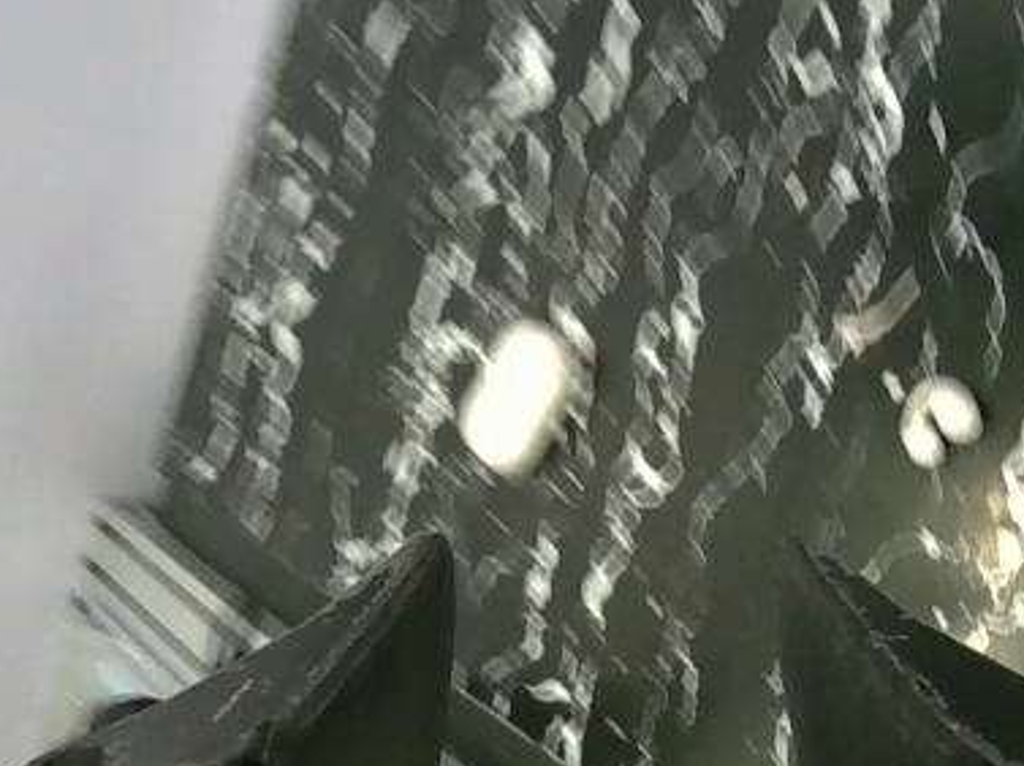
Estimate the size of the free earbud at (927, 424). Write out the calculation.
Physical span ≈ 2.8 cm
Endpoints: (903, 441), (971, 395)
Apparent span = √((971 - 903)² + (441 - 395)²) = 82 px
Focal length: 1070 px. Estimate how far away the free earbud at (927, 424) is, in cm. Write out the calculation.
Distance = focal length × physical span / apparent span = 1070 × 2.8 / 82 = 36.5 cm
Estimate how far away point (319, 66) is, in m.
0.645
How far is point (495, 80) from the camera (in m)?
0.544
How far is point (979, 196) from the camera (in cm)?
37.7
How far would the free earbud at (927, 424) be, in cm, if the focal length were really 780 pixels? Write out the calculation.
Distance = focal length × physical span / apparent span = 780 × 2.8 / 82 = 26.6 cm
